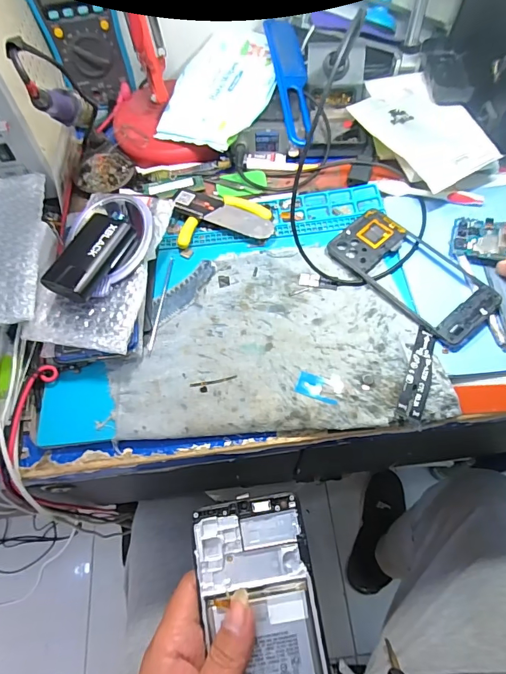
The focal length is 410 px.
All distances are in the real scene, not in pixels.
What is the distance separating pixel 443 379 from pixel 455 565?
1.011 ft

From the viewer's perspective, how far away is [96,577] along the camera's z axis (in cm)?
103.7

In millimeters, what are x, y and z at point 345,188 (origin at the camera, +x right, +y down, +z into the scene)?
(103, -165, 456)

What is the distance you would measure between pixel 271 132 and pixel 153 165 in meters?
0.145

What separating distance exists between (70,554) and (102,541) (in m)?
0.078

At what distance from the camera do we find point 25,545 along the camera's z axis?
102.2 cm

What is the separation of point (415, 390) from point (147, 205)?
1.028 feet

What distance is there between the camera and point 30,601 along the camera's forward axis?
999 millimetres

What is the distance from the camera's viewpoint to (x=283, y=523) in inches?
10.27

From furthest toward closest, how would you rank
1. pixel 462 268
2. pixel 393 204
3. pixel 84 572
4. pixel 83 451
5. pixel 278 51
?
1. pixel 84 572
2. pixel 278 51
3. pixel 393 204
4. pixel 462 268
5. pixel 83 451

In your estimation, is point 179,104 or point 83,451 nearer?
point 83,451

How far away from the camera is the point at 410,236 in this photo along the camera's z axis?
0.415 meters

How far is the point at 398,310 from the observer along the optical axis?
1.264ft

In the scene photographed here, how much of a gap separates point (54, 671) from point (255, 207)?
3.873 ft

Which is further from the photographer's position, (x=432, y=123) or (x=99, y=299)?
(x=432, y=123)

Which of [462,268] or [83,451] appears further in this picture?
[462,268]

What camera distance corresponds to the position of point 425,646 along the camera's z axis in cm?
46.1

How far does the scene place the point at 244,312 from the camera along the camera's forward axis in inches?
15.66

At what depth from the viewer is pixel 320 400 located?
35.2cm

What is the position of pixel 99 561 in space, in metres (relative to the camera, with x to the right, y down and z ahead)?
(-0.393, 0.574, 1.045)

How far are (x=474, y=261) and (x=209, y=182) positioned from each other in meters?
0.297

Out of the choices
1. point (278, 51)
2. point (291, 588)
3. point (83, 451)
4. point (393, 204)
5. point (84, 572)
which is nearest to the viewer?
point (291, 588)

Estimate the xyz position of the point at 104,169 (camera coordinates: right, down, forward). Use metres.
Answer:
(-0.176, -0.199, 0.486)
